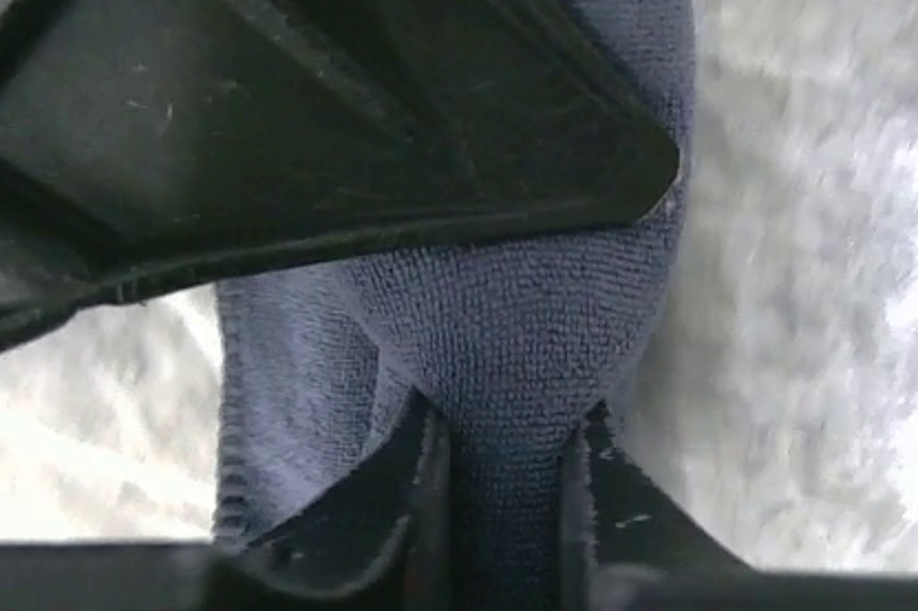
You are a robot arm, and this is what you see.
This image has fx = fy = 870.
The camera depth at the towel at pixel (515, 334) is 13.0 centimetres.
